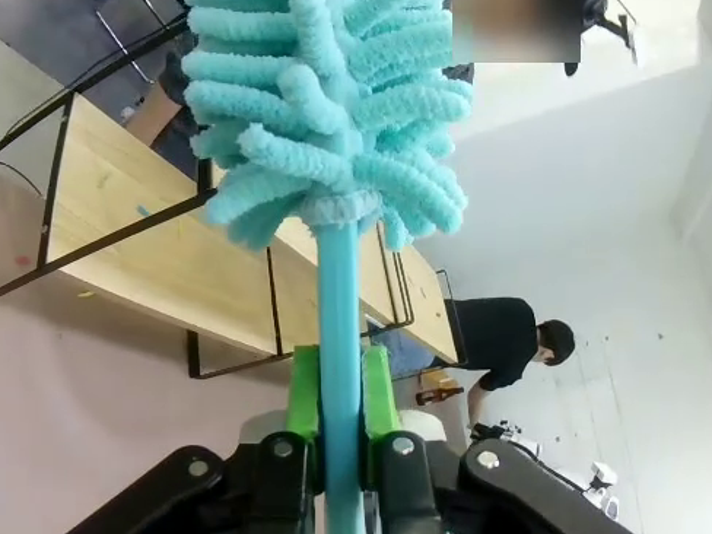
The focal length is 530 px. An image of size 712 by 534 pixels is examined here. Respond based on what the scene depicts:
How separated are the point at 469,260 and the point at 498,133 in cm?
124.7

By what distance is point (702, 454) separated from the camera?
8.734 ft

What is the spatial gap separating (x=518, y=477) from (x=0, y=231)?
61.6 cm

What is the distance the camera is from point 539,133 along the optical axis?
2439 mm

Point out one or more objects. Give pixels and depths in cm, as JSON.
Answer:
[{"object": "duster", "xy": [326, 60], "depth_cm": 10.8}]

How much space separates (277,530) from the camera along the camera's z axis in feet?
0.289

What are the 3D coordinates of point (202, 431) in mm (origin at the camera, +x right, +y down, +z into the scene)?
(-235, 255, 769)

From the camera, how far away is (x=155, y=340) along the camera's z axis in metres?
0.733

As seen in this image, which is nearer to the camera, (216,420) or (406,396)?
(216,420)

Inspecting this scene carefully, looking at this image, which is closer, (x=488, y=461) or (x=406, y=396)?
(x=488, y=461)

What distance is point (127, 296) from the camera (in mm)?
487

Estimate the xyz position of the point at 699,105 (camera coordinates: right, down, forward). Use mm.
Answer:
(1727, -779, 2170)

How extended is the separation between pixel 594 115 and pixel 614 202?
0.828 metres

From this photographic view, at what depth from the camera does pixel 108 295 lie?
0.470 meters

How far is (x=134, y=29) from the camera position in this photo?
7.045ft

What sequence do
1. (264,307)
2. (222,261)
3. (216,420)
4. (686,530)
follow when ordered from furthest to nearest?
1. (686,530)
2. (216,420)
3. (264,307)
4. (222,261)

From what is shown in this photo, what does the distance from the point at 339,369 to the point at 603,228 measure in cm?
349.1

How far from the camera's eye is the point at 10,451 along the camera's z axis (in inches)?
17.71
